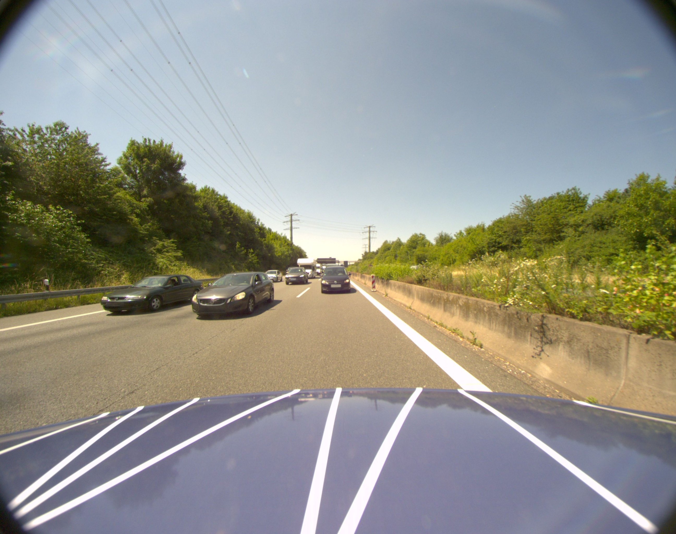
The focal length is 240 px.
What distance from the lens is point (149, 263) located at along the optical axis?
869 inches

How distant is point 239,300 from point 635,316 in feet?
26.5

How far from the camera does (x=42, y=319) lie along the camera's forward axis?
898cm

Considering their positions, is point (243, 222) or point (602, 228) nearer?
point (602, 228)

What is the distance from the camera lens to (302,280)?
2247 centimetres

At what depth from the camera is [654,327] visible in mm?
2538

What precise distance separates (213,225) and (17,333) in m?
38.3

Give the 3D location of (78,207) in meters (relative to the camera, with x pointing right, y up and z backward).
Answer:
(-23.36, 5.56, -21.30)

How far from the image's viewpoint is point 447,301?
5843 millimetres

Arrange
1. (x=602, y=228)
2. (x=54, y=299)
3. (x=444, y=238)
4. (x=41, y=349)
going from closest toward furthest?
(x=41, y=349) → (x=54, y=299) → (x=602, y=228) → (x=444, y=238)

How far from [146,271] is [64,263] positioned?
6.87 metres

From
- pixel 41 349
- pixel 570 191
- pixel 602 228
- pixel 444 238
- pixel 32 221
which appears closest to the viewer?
pixel 41 349

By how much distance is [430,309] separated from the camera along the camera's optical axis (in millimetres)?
6769

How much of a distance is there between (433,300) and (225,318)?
20.1 ft

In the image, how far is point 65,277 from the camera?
14.5 m

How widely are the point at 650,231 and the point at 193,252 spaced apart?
48.4m

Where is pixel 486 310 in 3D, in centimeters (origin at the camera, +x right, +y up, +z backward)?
(274, -77, -444)

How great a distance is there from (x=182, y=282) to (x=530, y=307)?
13363mm

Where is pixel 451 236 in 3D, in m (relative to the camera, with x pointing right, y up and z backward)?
(34.97, 10.45, -74.26)

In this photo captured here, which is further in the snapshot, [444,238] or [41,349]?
[444,238]

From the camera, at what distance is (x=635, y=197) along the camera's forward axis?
1974 centimetres

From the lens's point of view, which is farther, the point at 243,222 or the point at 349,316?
the point at 243,222

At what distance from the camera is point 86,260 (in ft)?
55.9
